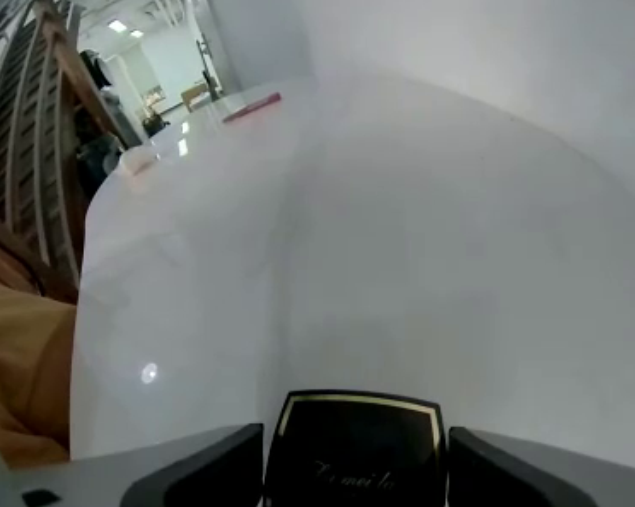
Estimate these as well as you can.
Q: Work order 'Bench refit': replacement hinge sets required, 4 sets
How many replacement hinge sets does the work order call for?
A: 4 sets
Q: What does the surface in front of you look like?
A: It is a smooth, glossy white tabletop that reflects some light.
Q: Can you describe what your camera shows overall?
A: I see a wide white surface curving through a fisheye view, with a black case with gold trim held between dark gripper fingers at the bottom. A slim reddish object lies toward the far edge. On the left there are brown slatted structures and tan fabric, with a bright room and ceiling lights beyond.
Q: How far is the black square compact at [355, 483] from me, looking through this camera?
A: 7.2 cm.
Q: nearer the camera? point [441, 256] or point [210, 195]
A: Point [441, 256].
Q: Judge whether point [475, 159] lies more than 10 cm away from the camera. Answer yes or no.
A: Yes.
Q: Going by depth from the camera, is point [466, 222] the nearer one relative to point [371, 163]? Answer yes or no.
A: Yes.
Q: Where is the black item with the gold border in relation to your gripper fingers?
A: It is between the two dark gripper fingers.
